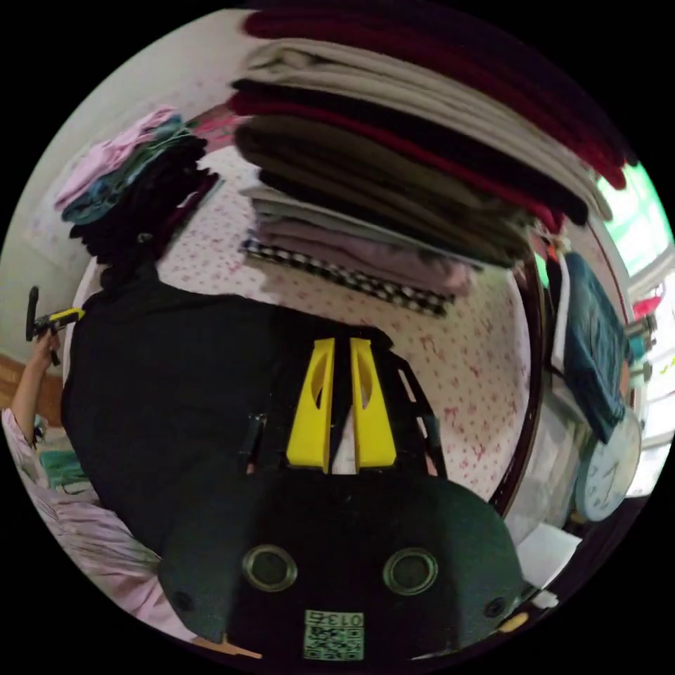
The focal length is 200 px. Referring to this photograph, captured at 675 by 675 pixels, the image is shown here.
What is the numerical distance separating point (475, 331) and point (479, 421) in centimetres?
15.9

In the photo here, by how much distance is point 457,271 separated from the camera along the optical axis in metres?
0.23

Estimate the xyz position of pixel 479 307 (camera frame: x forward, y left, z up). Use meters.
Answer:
(0.318, -0.277, 0.067)

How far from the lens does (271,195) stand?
184mm

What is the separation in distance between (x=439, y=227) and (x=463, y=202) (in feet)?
0.12

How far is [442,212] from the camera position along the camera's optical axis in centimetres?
15.2

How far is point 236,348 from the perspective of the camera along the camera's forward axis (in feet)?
0.89

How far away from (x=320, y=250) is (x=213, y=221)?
0.989 feet

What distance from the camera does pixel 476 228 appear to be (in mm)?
152

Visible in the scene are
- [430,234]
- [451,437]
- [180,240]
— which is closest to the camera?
[430,234]

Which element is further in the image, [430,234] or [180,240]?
[180,240]

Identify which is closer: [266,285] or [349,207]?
[349,207]

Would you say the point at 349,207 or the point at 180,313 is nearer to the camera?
the point at 349,207

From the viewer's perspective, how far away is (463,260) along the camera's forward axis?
232mm

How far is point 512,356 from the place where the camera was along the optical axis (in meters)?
0.30

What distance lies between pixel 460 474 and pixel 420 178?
1.298ft

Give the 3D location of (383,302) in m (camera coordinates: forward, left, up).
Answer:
(0.308, -0.077, 0.064)

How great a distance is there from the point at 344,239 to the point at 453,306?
22.7 centimetres

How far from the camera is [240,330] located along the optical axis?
0.28m

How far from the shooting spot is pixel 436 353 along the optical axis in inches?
11.44

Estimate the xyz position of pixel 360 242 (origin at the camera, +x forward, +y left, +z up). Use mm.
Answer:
(236, -32, 130)

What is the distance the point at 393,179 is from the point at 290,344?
0.23 metres

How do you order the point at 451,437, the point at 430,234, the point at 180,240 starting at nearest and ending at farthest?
the point at 430,234 < the point at 451,437 < the point at 180,240
